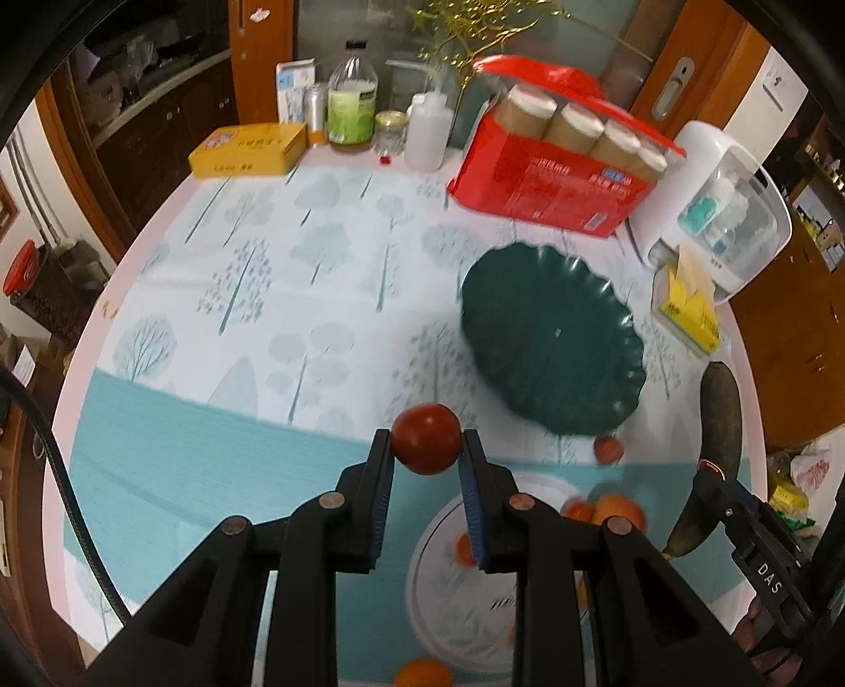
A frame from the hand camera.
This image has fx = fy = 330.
> Would a sleeve tailored to the dark green scalloped plate at [547, 327] be too loose on the small red tomato at [423, 433]?
yes
> Compared with panning right, does panning the camera left carry less or more chance of the yellow box at [247, 149] blocking the middle of the view?
more
